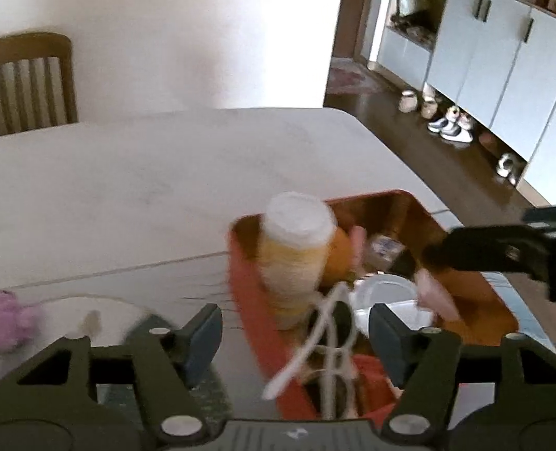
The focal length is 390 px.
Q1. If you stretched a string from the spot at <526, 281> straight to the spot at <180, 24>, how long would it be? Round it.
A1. That's roughly 64 in.

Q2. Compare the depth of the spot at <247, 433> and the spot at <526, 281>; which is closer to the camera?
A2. That's the spot at <247, 433>.

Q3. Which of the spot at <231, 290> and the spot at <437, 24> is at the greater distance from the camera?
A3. I think the spot at <437, 24>.

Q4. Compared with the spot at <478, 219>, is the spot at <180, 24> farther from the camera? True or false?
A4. false

